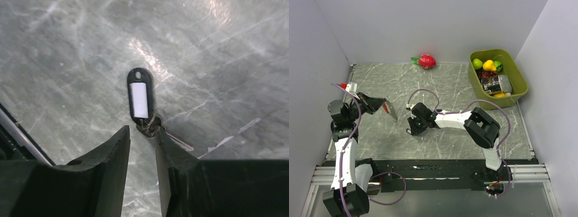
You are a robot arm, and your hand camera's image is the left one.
Tell me the distance from the camera to the dark key at (145,130). Give it in inches. No need to be exact. Write numbers in words.
Six inches
